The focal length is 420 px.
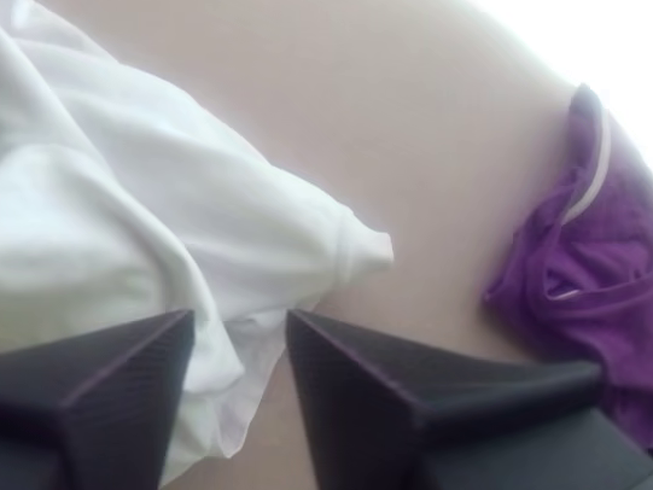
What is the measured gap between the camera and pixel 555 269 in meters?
0.241

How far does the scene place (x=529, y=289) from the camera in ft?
0.800

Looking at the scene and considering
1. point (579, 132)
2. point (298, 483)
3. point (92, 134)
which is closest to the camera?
point (92, 134)

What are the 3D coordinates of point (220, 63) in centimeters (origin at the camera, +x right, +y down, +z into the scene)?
(-7.1, -12.7, 26.3)

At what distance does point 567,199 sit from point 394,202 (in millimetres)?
122

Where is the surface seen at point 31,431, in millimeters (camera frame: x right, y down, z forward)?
(-29, 20, 32)

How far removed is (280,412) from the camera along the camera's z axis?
0.235 meters

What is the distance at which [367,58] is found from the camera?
28.4 cm

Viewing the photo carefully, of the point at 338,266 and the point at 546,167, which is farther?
the point at 546,167

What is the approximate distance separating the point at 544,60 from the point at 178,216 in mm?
342

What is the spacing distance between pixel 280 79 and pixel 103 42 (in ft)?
0.460

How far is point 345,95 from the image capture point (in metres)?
0.275

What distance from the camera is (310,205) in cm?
19.9

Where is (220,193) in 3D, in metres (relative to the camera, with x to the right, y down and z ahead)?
(-0.051, -0.025, 0.195)

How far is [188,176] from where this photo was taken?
194 millimetres

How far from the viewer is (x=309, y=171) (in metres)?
0.261

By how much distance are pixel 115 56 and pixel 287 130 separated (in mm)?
142

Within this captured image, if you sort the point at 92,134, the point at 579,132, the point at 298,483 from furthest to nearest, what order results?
the point at 579,132 > the point at 298,483 > the point at 92,134

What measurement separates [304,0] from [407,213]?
0.596ft

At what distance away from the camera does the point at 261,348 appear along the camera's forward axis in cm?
23.0

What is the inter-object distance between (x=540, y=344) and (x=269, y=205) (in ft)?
0.688

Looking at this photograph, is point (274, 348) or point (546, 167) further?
point (546, 167)

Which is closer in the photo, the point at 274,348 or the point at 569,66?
the point at 274,348
